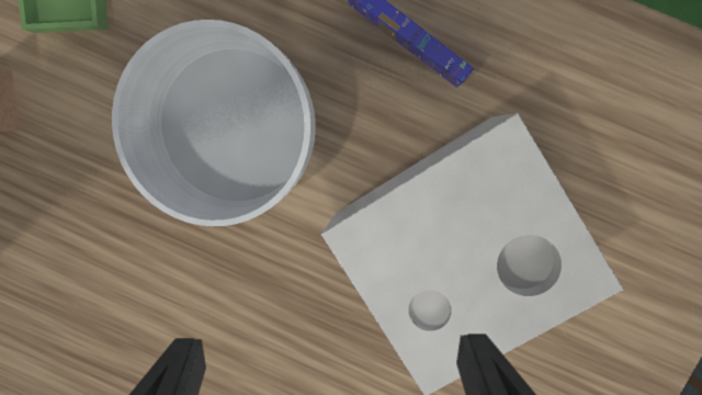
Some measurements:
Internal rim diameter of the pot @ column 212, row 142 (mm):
109 millimetres
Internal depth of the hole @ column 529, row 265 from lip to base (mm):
13 millimetres
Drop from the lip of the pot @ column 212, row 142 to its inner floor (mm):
44 millimetres
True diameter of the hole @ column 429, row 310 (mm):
23 millimetres
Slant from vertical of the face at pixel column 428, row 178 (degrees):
89 deg
